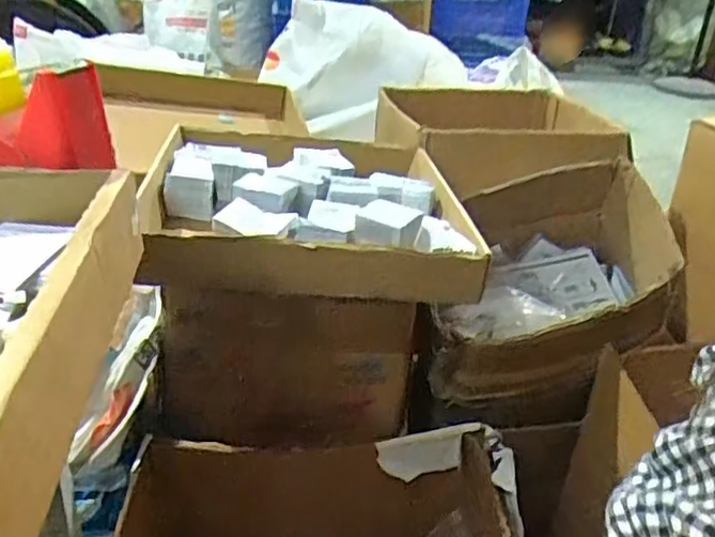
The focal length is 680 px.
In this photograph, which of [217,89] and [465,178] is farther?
[217,89]

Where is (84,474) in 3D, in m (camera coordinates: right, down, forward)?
(-0.309, 0.233, 0.772)

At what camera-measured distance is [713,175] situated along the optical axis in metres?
0.985

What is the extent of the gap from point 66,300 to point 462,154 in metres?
0.893

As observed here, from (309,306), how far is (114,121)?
25.36 inches

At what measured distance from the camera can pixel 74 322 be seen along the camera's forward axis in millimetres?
294

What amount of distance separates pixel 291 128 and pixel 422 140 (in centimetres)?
36.2

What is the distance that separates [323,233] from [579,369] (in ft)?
1.260

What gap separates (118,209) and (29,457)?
169mm

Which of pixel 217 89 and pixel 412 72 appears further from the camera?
pixel 412 72

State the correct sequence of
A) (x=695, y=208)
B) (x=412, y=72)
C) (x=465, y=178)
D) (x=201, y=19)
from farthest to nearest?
(x=201, y=19) → (x=412, y=72) → (x=465, y=178) → (x=695, y=208)

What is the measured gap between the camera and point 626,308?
0.790 meters

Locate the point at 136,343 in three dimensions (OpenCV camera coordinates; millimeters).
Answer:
(-260, 89, 800)

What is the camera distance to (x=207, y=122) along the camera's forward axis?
124.1 centimetres

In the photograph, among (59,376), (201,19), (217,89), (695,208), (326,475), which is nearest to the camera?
(59,376)

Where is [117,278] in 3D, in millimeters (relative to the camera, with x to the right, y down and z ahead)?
(-128, 5, 362)

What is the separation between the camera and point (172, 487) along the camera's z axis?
0.820 m

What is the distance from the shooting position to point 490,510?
878 millimetres

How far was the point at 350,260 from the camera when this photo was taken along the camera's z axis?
0.670m

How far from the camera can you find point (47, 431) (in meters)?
0.254

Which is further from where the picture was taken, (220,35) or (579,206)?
(220,35)

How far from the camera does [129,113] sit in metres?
1.164

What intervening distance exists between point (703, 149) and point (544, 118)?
13.71 inches
